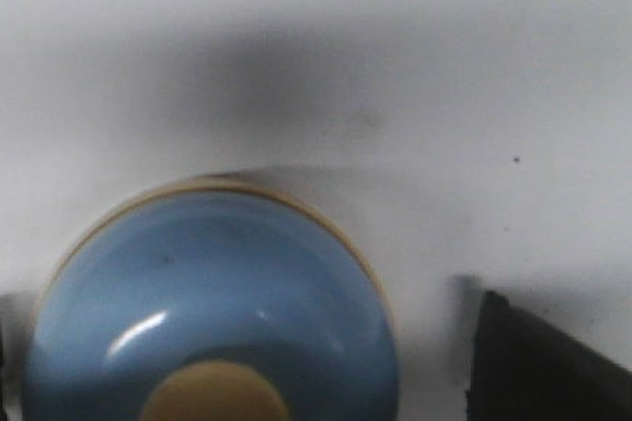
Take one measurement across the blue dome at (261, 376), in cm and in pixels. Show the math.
True size ≈ 5.5 cm
Endpoints: (26, 376), (395, 376)
Size in the image = 395 − 26 = 369 px
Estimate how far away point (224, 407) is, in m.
0.090
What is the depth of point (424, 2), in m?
0.132
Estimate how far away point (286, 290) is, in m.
0.098
